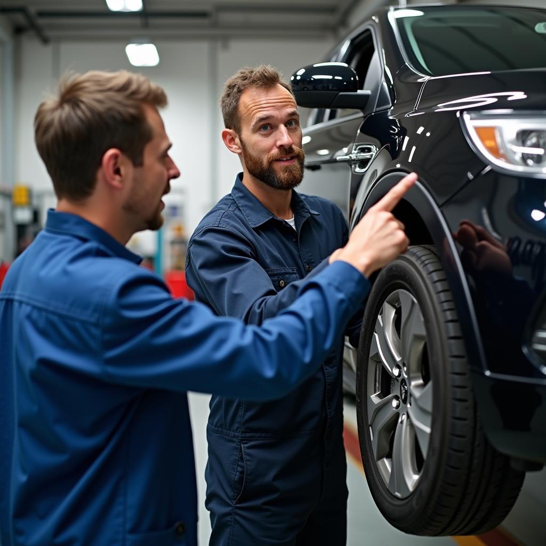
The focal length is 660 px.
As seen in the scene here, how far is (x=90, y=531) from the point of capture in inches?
42.3

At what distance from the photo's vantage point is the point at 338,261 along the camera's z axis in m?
1.11

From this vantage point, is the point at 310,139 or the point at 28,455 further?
the point at 310,139

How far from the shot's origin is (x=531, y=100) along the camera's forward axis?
1.26m

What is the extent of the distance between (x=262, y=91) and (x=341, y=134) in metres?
0.56

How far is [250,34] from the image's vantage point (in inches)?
435

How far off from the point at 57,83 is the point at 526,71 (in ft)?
3.01

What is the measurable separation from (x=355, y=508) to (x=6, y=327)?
5.89 feet

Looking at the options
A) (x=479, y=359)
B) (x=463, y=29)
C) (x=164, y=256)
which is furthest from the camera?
(x=164, y=256)

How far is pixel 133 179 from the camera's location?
3.61 feet

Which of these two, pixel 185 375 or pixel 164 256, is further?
pixel 164 256

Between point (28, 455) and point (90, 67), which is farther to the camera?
point (90, 67)

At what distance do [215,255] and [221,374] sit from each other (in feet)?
1.83

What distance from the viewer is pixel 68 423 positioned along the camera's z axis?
1062mm

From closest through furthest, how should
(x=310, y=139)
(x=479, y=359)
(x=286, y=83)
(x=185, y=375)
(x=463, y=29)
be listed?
(x=185, y=375) → (x=479, y=359) → (x=286, y=83) → (x=463, y=29) → (x=310, y=139)

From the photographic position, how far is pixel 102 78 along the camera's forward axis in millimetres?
1104

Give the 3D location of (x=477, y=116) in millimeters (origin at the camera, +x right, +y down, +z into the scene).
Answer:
(399, -306, 1287)

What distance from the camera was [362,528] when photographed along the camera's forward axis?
7.79 ft

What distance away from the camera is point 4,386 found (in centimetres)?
116

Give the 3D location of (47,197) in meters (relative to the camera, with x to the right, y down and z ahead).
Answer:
(-3.82, -1.28, 11.13)

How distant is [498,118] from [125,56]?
35.4ft

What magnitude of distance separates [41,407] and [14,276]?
0.25m

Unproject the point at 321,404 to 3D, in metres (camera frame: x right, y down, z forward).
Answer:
(0.12, 0.33, 1.66)
